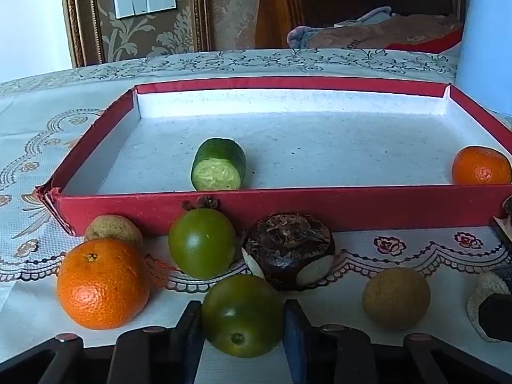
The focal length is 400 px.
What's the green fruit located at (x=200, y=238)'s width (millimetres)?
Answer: approx. 32 millimetres
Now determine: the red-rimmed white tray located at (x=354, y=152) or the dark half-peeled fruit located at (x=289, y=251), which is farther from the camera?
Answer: the red-rimmed white tray
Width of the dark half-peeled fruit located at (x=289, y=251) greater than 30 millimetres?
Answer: yes
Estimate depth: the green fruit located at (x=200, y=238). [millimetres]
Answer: approx. 185 millimetres
